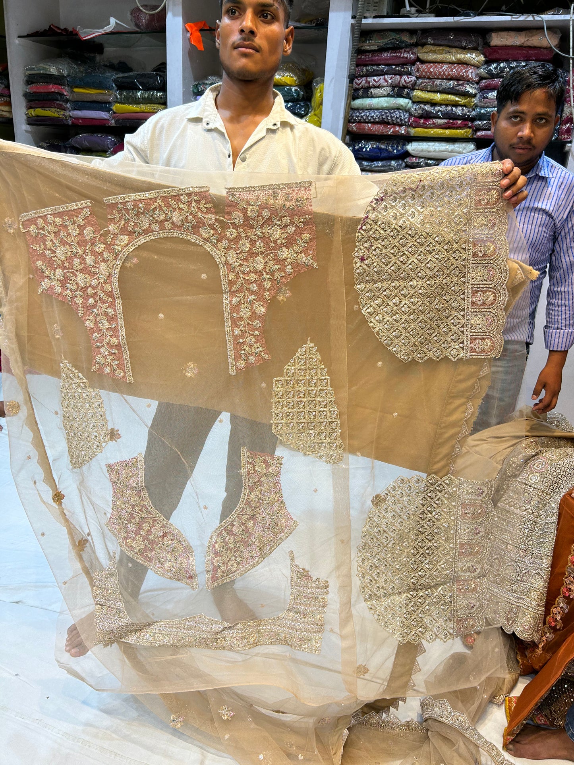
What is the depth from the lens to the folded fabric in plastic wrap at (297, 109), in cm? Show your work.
Edges: (285, 107), (310, 105)
Physical span across the line of sight ≈ 13.1 cm
Span in the image = √((310 - 285)² + (107 - 105)²) = 25 px
Focal length ≈ 580 px
Distance from the camera = focal length · physical span / span in the image = 580 · 13.1 / 25 = 303.9 cm
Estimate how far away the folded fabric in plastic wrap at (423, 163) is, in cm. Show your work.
Edges: (404, 160), (439, 164)
Physical span across the line of sight ≈ 17.8 cm
Span in the image = √((439 - 404)² + (164 - 160)²) = 35 px
Distance from the camera = focal length · physical span / span in the image = 580 · 17.8 / 35 = 295.0 cm
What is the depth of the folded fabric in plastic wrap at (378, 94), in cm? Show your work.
Edges: (352, 93), (412, 92)
Physical span across the line of sight ≈ 29.6 cm
Span in the image = √((412 - 352)² + (93 - 92)²) = 60 px
Distance from the camera = focal length · physical span / span in the image = 580 · 29.6 / 60 = 286.1 cm
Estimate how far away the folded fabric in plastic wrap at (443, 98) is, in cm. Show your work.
Edges: (411, 95), (475, 101)
Physical span across the line of sight ≈ 30.3 cm
Span in the image = √((475 - 411)² + (101 - 95)²) = 64 px
Distance from the camera = focal length · physical span / span in the image = 580 · 30.3 / 64 = 274.6 cm
